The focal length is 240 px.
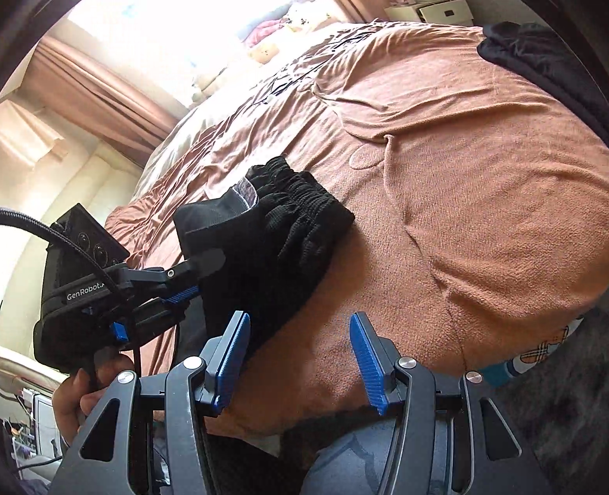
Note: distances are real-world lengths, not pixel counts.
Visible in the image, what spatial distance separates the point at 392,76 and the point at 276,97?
345 millimetres

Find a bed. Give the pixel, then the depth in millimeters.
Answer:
(477,180), 190 millimeters

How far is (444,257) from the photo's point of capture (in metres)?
0.178

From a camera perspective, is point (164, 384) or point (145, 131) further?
point (145, 131)

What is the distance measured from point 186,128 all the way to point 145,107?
0.581 meters

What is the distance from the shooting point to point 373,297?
0.670 feet

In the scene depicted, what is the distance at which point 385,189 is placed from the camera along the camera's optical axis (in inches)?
10.12

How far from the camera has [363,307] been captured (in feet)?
0.672

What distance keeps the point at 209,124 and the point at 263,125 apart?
0.521 meters

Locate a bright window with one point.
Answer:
(194, 28)

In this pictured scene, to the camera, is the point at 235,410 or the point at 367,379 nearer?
the point at 367,379

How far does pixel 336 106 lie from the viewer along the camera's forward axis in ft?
1.337

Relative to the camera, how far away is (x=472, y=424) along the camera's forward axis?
45 millimetres

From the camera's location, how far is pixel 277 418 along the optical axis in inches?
7.93

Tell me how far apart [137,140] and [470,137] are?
183.7 centimetres

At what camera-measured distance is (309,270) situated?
0.764 feet

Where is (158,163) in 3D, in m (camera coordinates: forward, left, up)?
(1.098, 0.773, 0.459)

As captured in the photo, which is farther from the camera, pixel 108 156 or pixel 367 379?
pixel 108 156

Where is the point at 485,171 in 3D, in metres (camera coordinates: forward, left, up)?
(0.188, -0.179, 0.078)
